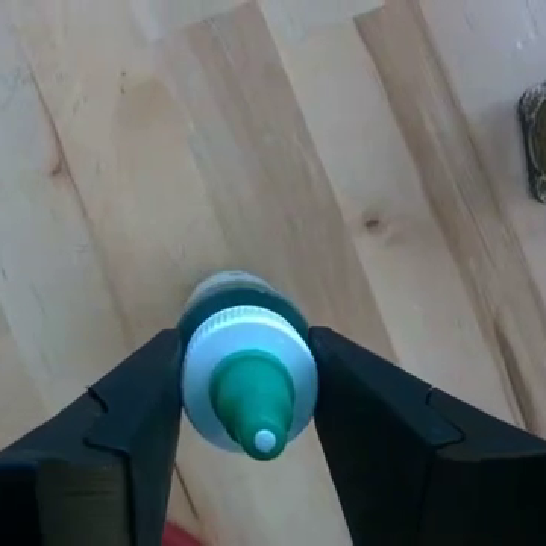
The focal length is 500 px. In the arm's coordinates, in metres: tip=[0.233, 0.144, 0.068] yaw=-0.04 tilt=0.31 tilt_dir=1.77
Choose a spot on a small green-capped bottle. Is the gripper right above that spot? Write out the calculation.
Small green-capped bottle: at (246, 378)
Going straight down, the gripper lands at: (254, 356)
Error right in the picture ≈ -0.002 m
Error up in the picture ≈ 0.001 m
Picture right, in the arm's axes = (cos(yaw), sin(yaw)) = (cos(-0.04), sin(-0.04)) = (0.999, -0.040)
Picture up, in the arm's axes = (-sin(yaw), cos(yaw)) = (0.040, 0.999)
Move = error right * picture right + error up * picture up = -0.002 * (0.999, -0.040) + 0.001 * (0.040, 0.999) = (-0.002, 0.001) m
Target = tip + move = (0.233, 0.144) + (-0.002, 0.001) = (0.231, 0.145) m
Distance to move = sqrt((-0.002)^2 + 0.001^2) = 0.002 m
Lined up (within 0.02 m)? 0.002 < 0.02, so yes
